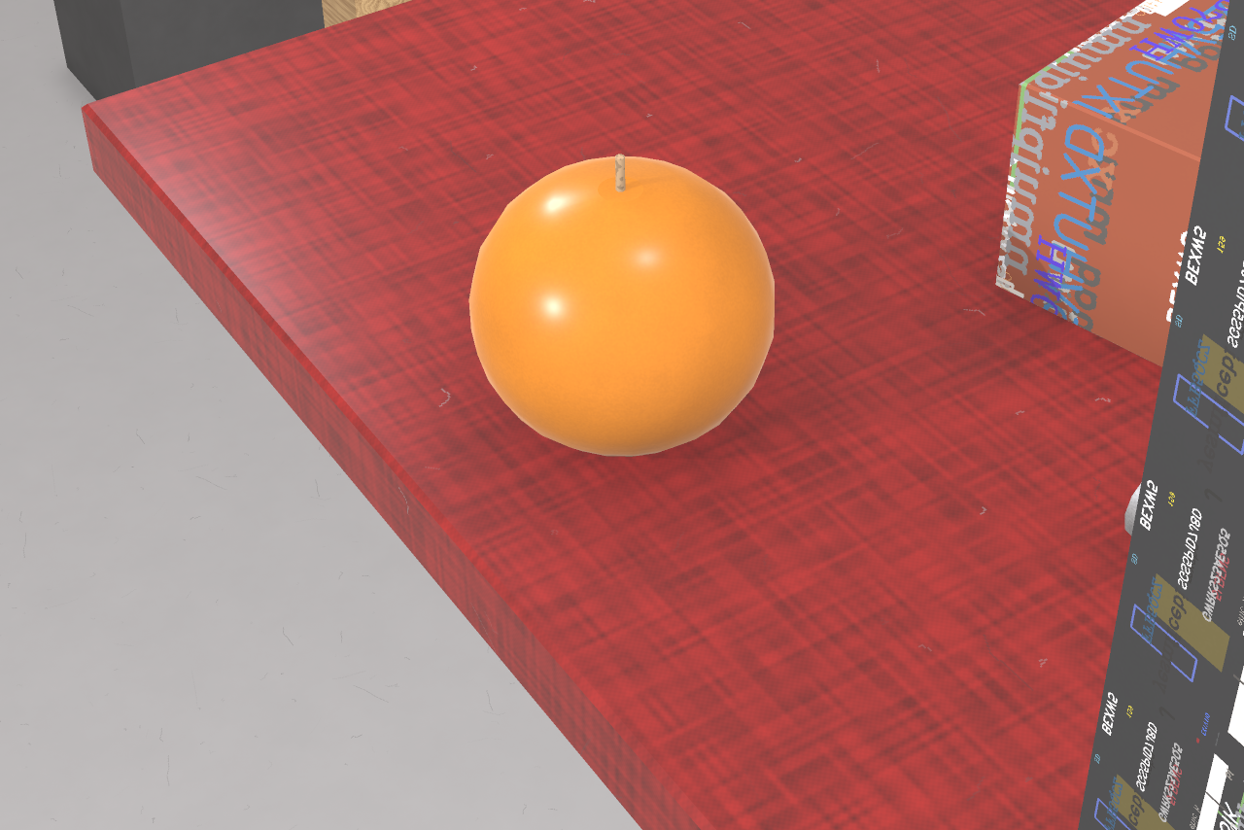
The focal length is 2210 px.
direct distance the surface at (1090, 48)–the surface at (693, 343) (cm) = 16.3
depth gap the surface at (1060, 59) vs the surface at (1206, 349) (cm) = 27.1
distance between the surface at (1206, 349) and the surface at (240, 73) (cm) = 48.4
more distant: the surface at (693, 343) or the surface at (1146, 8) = surface at (1146, 8)
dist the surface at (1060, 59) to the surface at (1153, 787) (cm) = 27.5
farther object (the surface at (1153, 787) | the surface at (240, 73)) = surface at (240, 73)
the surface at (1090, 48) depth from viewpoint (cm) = 64.1
